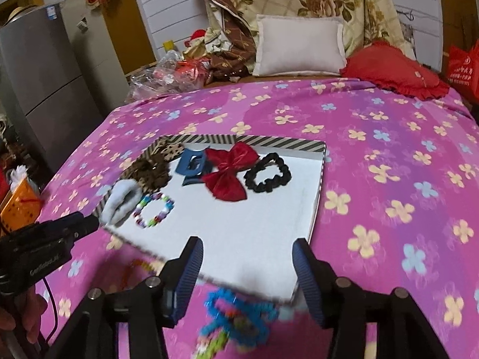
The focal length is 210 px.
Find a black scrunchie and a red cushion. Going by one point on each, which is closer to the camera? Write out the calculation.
Black scrunchie: pixel (268, 185), depth ≈ 27.8 cm
Red cushion: pixel (379, 63), depth ≈ 50.2 cm
Compare the depths: 27.8 < 50.2
Answer: black scrunchie
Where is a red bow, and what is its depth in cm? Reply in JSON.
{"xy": [221, 182], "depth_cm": 29.0}
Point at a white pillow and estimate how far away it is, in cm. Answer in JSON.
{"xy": [293, 45], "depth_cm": 71.0}
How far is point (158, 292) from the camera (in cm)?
7.1
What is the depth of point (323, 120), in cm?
39.0
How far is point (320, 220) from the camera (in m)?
0.235
